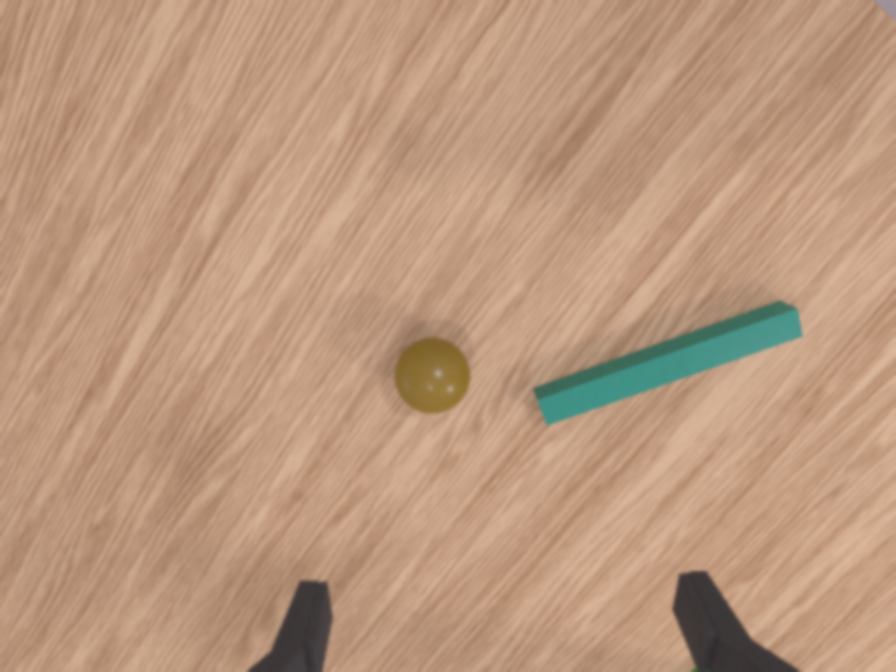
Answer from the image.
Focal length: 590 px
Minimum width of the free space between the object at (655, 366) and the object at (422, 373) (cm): 4
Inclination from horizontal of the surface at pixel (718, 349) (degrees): 0
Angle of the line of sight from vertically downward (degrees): 19
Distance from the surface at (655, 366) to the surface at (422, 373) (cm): 13
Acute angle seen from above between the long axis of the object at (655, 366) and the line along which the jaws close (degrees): 19
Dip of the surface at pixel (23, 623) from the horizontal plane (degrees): 0
